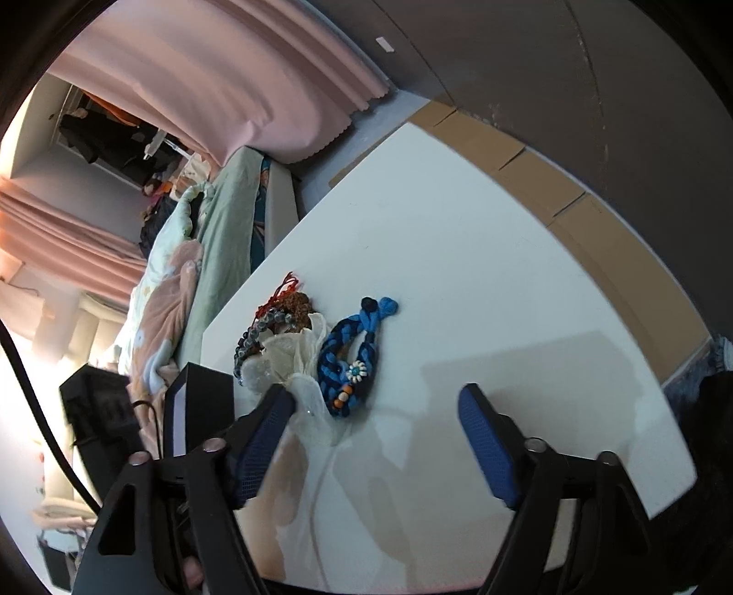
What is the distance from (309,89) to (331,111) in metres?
0.17

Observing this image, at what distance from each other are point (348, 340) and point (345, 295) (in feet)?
0.14

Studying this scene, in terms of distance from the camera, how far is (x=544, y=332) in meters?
0.11

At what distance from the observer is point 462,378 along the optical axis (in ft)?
0.42

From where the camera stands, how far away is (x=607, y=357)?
0.08m

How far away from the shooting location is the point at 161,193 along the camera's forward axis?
4.742ft

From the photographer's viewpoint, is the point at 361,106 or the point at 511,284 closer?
the point at 511,284

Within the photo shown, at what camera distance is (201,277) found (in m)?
0.56

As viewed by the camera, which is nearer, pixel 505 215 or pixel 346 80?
pixel 505 215

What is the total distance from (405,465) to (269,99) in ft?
5.06

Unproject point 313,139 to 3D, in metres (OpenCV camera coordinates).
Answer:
(-0.290, -0.895, 1.211)

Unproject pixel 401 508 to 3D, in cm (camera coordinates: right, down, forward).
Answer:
(1.6, 10.1, 12.2)

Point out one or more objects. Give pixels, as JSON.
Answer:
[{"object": "blue braided bracelet", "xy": [348, 353]}]

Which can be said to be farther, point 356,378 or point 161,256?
point 161,256

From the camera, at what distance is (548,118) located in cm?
41.6

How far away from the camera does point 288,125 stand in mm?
1130

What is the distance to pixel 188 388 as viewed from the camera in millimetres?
229

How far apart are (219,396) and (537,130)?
83.0 centimetres
